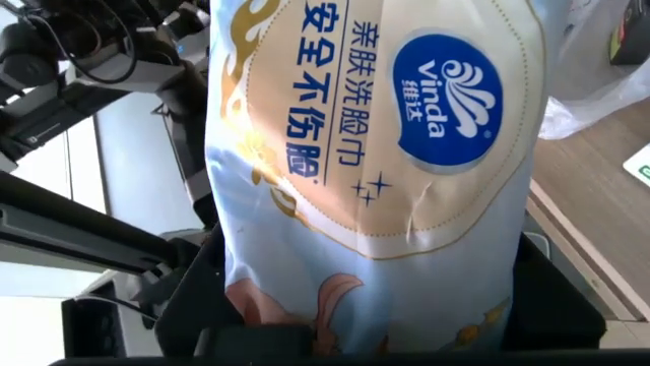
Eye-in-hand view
Looking at pixel (52, 112) and pixel (89, 160), the one further back is pixel (89, 160).
The camera sees pixel (24, 86) at a depth of 0.462 metres.
Looking through the camera, pixel (74, 42) is about 0.452 metres away.
